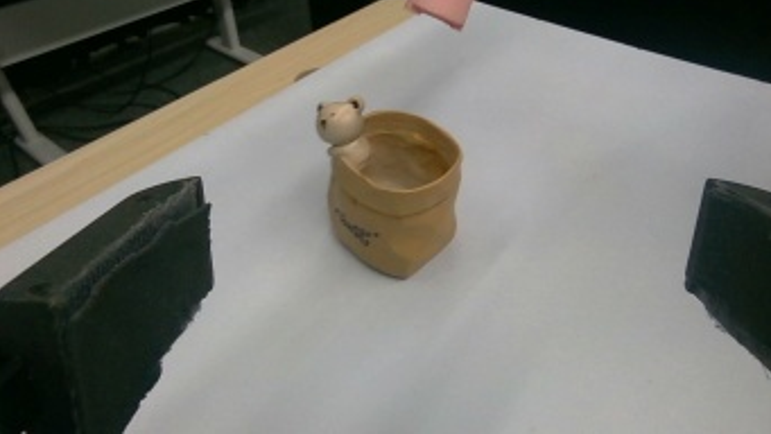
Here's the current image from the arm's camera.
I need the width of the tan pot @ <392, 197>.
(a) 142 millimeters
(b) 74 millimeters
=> b
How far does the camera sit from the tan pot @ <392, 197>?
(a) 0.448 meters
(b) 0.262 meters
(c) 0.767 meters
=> b
